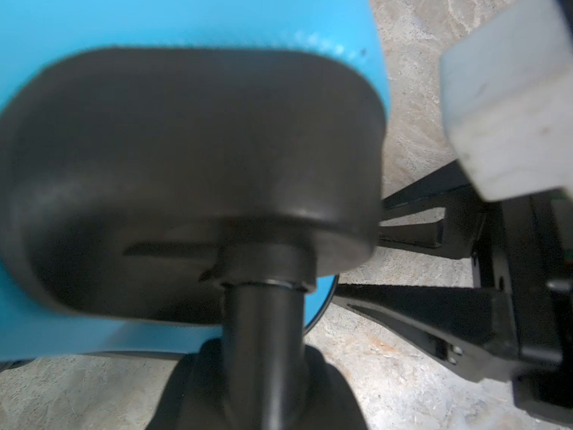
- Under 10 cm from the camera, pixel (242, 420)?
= yes
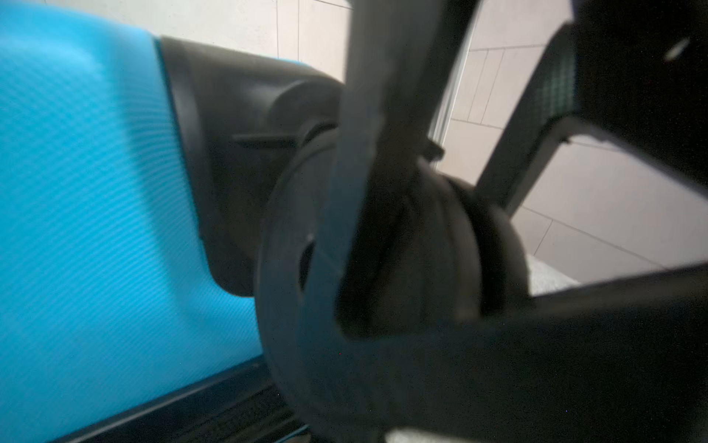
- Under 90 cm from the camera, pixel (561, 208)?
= yes
